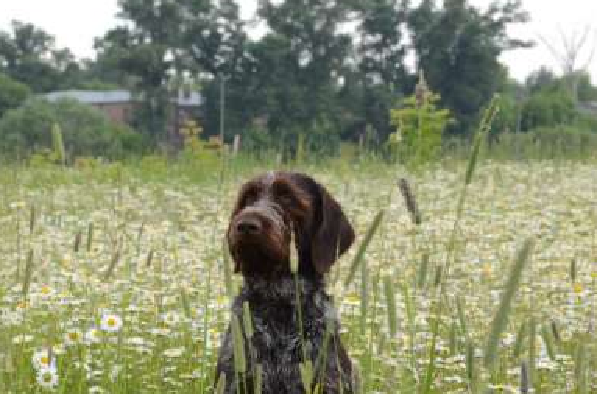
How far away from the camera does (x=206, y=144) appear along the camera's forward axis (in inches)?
811

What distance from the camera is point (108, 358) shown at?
4717 mm

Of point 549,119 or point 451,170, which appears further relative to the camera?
point 549,119

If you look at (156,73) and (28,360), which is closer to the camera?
(28,360)

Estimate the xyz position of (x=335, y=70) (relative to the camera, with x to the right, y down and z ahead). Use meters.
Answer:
(2.11, -7.13, 52.74)

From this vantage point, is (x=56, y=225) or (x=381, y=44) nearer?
(x=56, y=225)

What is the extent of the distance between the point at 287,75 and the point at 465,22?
10547 millimetres

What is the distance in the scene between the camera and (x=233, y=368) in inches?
159

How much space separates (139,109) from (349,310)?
2268 inches

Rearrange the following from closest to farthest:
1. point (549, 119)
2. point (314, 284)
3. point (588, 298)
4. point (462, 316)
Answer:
point (462, 316) → point (314, 284) → point (588, 298) → point (549, 119)

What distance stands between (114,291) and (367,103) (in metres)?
44.2

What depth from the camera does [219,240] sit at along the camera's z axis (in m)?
7.85

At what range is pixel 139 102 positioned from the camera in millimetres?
62495

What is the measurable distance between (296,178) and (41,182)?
10570 mm

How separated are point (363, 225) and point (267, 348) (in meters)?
5.64

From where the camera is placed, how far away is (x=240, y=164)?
52.4ft

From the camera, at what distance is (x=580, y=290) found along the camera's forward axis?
6028mm

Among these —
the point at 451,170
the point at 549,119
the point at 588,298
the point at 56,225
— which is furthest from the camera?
the point at 549,119

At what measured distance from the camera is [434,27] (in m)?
52.5

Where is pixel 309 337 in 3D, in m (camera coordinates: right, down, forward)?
(0.05, 0.68, 4.46)

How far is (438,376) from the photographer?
4.54 metres

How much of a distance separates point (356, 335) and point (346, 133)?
1751 inches

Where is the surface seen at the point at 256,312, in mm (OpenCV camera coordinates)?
(-209, 572, 4571)
